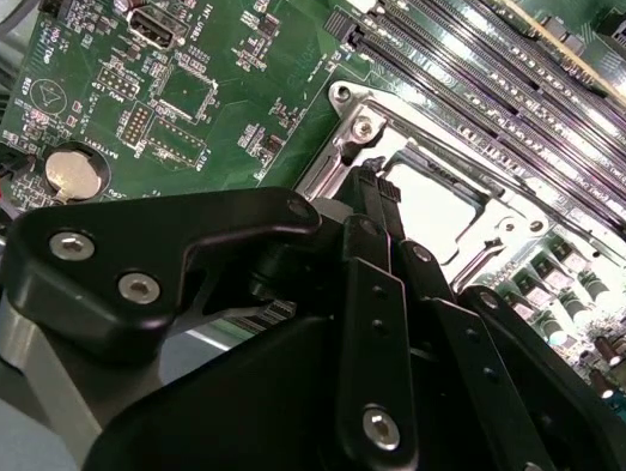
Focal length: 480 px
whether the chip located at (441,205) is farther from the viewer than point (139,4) yes
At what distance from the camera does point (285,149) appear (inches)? 6.8 in
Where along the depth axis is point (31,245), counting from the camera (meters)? 0.072 m
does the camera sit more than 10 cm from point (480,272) yes
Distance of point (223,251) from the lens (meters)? 0.096 m
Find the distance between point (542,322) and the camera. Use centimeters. 21.1 cm
